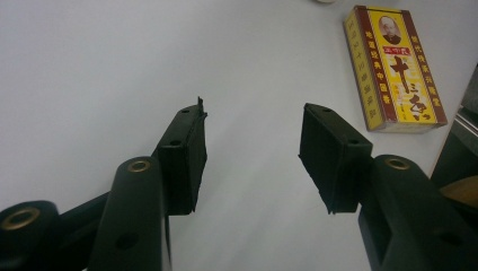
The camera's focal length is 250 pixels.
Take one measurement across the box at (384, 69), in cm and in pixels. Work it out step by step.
Actual size ≈ 6.4 cm
Opposite edges: (357, 79), (425, 57)
Size in pixels = √((425 − 357)² + (79 − 57)²) = 71 px
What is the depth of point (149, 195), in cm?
6.3
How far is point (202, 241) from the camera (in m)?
0.16
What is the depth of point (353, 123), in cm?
21.2
